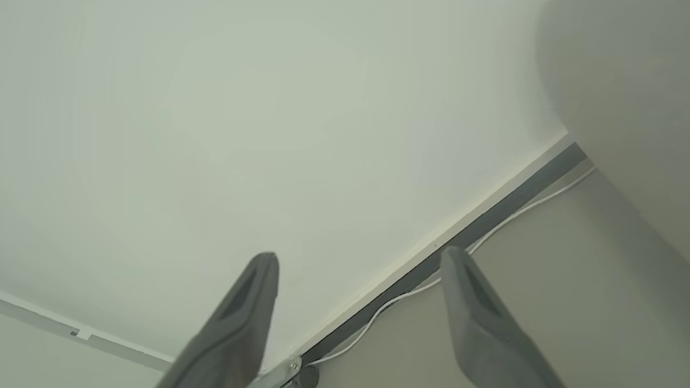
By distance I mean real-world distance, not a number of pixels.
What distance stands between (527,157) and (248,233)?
1.743ft

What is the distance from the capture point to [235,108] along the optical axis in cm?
63.8

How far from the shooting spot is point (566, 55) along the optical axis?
361 millimetres

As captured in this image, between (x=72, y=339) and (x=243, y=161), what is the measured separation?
0.571m

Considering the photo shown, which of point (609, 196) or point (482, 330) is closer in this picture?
point (482, 330)

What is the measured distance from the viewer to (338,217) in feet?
2.528

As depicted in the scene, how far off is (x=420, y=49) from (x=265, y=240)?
441 millimetres

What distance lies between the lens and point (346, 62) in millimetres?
607

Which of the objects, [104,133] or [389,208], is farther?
[389,208]

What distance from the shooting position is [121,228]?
75.5 cm

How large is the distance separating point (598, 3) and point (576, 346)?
0.433 m

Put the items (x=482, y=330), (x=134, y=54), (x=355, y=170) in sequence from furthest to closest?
(x=355, y=170)
(x=134, y=54)
(x=482, y=330)

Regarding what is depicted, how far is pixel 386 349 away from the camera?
0.834m

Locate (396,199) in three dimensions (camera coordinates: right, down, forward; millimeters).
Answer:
(96, 11, 755)

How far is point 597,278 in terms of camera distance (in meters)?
0.570

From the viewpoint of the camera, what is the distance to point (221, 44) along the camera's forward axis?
1.916 feet

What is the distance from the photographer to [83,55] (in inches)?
22.97

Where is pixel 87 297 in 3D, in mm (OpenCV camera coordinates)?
(-544, 220, 850)

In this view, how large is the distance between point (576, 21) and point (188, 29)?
0.472 meters

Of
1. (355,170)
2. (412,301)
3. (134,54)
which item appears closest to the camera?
(134,54)

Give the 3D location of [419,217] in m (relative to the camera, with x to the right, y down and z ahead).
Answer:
(0.144, 0.046, 0.782)

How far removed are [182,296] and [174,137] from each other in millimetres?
380

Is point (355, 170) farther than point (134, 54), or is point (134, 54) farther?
point (355, 170)
